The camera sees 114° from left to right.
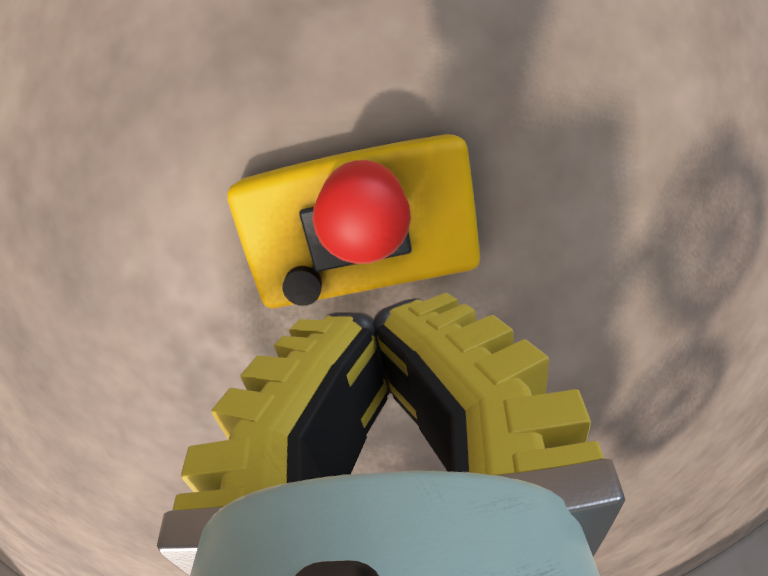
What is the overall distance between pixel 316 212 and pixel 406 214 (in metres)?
0.063

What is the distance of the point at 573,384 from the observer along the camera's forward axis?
49.9 centimetres

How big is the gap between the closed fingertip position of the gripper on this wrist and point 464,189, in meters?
0.245

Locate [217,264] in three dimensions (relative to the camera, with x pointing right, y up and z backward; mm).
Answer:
(-180, 25, -390)

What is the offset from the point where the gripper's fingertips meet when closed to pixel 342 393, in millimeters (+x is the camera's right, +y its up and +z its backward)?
(-10, -3, 21)

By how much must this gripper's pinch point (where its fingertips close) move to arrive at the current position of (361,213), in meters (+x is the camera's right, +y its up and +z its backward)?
(-0.014, 0.073, -0.136)

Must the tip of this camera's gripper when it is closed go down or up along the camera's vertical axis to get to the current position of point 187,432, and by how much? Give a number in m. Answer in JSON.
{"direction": "down", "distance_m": 0.196}

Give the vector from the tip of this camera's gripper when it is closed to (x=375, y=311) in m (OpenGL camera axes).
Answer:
(-0.009, -0.002, -0.310)

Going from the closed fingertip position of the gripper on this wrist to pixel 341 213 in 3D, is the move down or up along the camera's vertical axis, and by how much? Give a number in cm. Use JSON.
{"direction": "up", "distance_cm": 7.3}

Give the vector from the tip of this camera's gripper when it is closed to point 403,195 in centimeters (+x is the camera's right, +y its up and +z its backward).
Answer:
(1.4, 8.8, -14.6)

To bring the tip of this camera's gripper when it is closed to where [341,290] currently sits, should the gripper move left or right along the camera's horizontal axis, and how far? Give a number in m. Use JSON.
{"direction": "left", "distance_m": 0.040}

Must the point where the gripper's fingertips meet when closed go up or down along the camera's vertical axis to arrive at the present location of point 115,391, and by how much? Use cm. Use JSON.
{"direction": "down", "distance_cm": 13.2}

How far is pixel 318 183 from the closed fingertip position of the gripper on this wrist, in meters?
0.235

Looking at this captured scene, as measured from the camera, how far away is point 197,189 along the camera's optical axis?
352mm

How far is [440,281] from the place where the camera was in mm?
413

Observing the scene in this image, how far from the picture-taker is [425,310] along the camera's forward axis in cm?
10.6

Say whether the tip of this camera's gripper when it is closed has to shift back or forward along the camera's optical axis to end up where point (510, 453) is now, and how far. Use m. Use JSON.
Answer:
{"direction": "back", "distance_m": 0.056}

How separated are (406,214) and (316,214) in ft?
0.206

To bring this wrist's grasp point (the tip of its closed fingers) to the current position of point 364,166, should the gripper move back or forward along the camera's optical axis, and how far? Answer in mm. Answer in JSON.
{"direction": "forward", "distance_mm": 154}

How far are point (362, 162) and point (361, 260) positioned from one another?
7.9 centimetres
